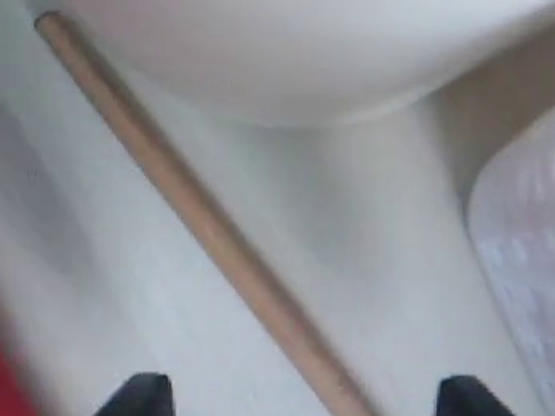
From where this photo was taken, how far away is the surface at (205,258)? Tell me briefly. The distance from the camera to the surface at (205,258) is 136 mm.
If you stretched a string from the surface at (48,228) straight to the surface at (485,330), how long would it be? Tell me briefly. The surface at (485,330) lies at a distance from the surface at (48,228) of about 77 mm.
Give the depth of the surface at (432,191) relative to the camera. Tell me briefly. In camera coordinates, the surface at (432,191) has a depth of 137 mm.
How much distance lies between the surface at (360,159) and the surface at (72,104), point to point? Tell me briefly. The Euclidean distance from the surface at (360,159) to the surface at (72,104) measures 50 mm.
Camera distance of the surface at (72,104)? Tell me briefly. Looking through the camera, the surface at (72,104) is about 137 mm away.
